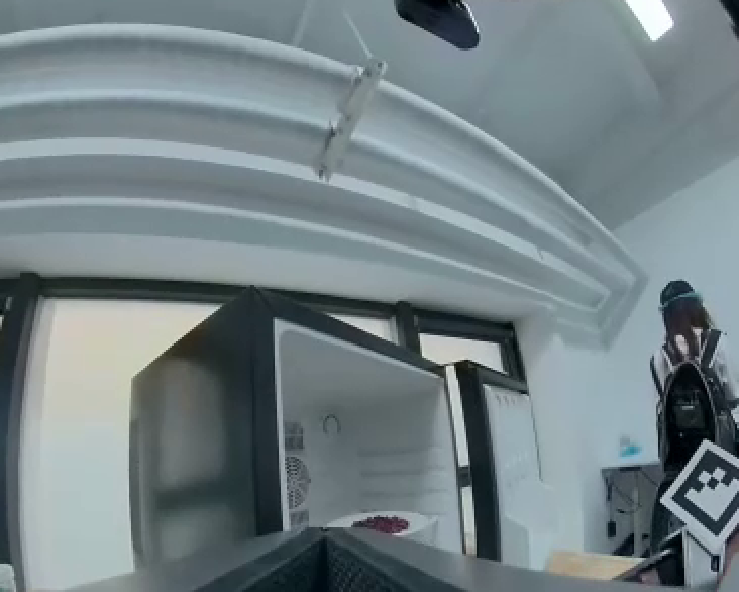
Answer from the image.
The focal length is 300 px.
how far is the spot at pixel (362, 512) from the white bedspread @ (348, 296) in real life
Not in the image

Tell me the distance from the viewpoint to the fridge @ (202, 451).
7.9 inches

